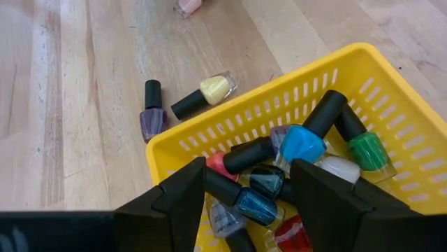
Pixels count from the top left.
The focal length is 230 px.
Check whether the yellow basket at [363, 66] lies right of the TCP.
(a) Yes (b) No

(a) Yes

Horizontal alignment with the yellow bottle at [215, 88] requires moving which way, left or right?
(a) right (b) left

(b) left

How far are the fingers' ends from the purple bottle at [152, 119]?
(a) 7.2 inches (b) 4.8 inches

(b) 4.8 inches

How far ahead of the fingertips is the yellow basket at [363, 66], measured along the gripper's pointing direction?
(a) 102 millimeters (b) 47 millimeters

(b) 47 millimeters

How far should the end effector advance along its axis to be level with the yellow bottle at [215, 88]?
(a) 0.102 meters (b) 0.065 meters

(a) 0.102 meters

